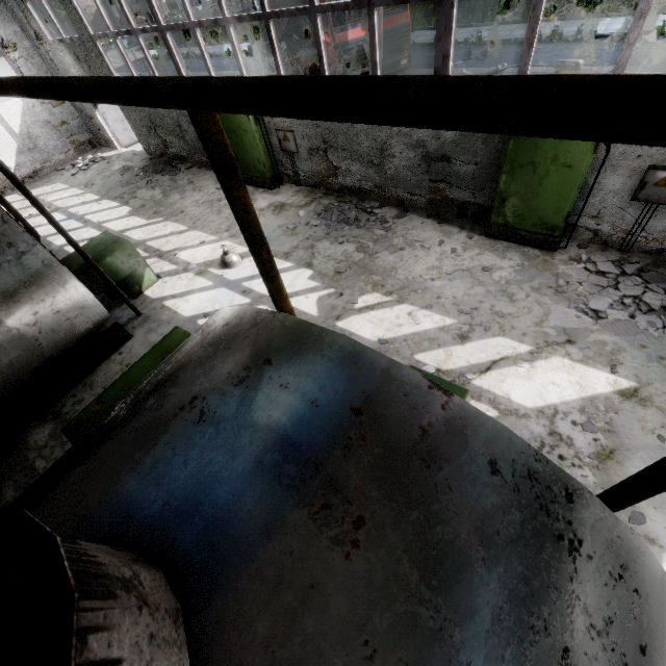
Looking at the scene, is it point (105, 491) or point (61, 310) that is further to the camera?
point (61, 310)

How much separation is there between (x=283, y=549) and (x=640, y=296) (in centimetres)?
715

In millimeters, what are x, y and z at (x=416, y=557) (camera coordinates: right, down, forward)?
(256, 685, 1017)

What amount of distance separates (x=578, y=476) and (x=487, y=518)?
4230 millimetres

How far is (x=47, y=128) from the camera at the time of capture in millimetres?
14461

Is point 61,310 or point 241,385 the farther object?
point 61,310

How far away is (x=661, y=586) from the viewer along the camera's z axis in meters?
1.29

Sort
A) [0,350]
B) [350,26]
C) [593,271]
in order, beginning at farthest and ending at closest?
1. [350,26]
2. [593,271]
3. [0,350]

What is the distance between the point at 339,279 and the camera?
23.8ft

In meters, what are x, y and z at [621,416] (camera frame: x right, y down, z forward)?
(3.95, 1.15, 4.55)

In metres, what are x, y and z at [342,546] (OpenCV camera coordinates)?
(0.03, 0.65, 1.02)

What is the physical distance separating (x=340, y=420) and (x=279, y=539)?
0.42 metres

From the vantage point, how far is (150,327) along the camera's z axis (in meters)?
7.35

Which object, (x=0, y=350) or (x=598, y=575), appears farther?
(x=0, y=350)

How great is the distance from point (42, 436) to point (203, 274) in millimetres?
4489

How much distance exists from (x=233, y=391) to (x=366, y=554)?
2.55 ft

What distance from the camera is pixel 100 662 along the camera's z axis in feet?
2.14

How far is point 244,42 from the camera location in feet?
88.0

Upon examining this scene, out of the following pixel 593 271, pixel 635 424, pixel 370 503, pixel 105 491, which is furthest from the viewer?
pixel 593 271

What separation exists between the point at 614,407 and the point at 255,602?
557 centimetres

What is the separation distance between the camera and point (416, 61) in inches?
635

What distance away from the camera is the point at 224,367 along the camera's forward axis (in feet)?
5.02

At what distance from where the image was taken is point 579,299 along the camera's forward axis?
5.87m
